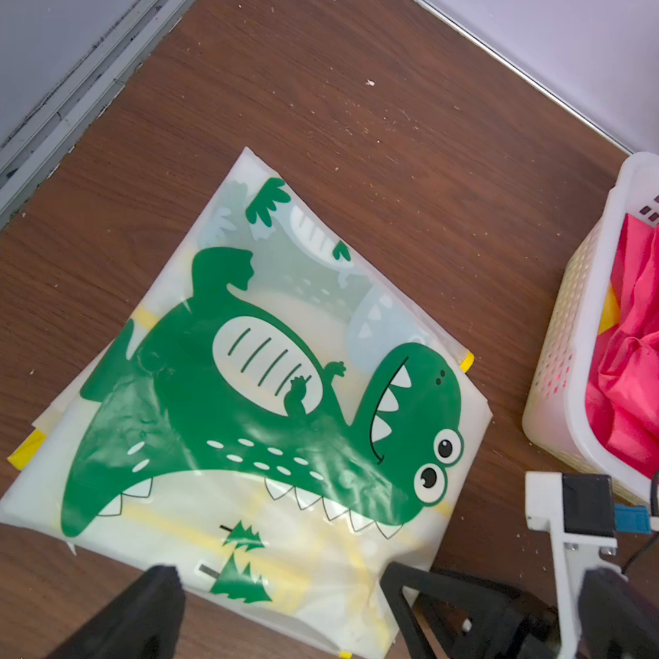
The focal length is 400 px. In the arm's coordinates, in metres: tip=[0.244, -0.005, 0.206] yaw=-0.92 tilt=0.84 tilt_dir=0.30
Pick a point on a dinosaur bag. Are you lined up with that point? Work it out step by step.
Dinosaur bag: at (258, 449)
Where the gripper would land if lowered straight down: (290, 522)
Gap right in the picture ~ -0.022 m
Gap up in the picture ~ 0.038 m
Picture right, in the arm's axes = (cos(yaw), sin(yaw)) = (cos(-0.92), sin(-0.92)) = (0.606, -0.796)
Picture up, in the arm's axes = (-sin(yaw), cos(yaw)) = (0.796, 0.606)
Move = gap right * picture right + gap up * picture up = -0.022 * (0.606, -0.796) + 0.038 * (0.796, 0.606) = (0.017, 0.041) m
Goal = tip + move = (0.244, -0.005) + (0.017, 0.041) = (0.261, 0.036) m
Length of the move = sqrt(0.017**2 + 0.041**2) = 0.044 m
Lined up (within 0.02 m)? 0.044 >= 0.02, so no
